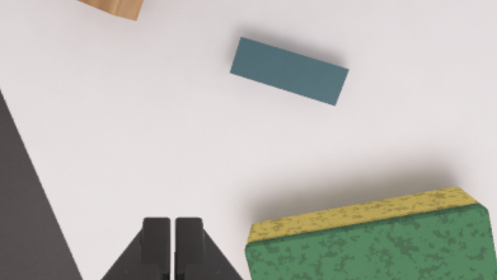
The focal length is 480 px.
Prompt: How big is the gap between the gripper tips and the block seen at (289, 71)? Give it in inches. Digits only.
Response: 5.1

